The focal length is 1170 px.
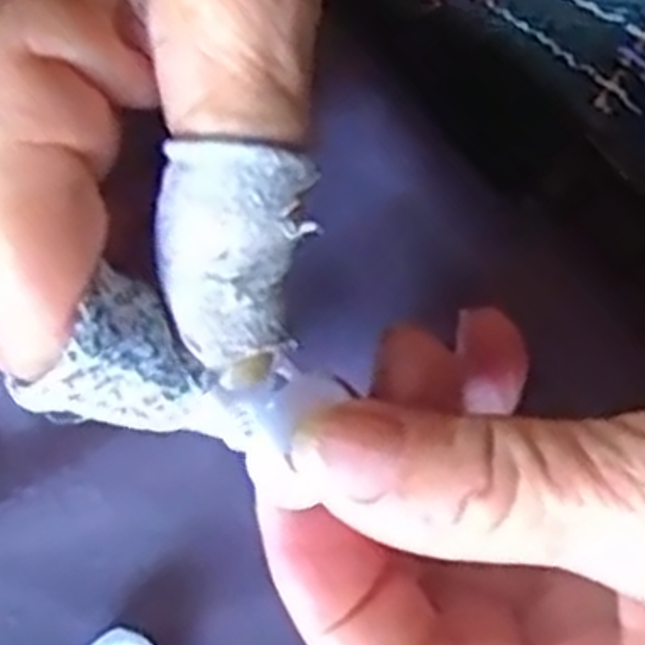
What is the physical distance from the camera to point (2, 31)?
152mm

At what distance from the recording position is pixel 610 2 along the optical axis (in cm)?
23.6

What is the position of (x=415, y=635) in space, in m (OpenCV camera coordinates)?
(0.013, 0.046, 0.178)

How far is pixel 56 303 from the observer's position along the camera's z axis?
16.0 centimetres

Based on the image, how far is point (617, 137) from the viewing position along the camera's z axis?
0.844ft

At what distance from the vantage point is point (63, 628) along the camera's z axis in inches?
8.14

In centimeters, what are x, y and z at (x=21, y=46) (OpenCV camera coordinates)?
(-4.1, -3.7, 15.3)

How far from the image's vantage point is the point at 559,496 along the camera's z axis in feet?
0.548

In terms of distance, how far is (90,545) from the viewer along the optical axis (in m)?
0.209

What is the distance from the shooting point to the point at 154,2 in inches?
6.50

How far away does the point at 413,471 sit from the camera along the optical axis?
0.557 ft

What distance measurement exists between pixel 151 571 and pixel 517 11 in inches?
5.47

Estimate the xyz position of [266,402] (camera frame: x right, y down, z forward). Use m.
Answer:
(-0.009, 0.012, 0.178)

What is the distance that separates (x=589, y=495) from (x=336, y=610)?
4.1 centimetres
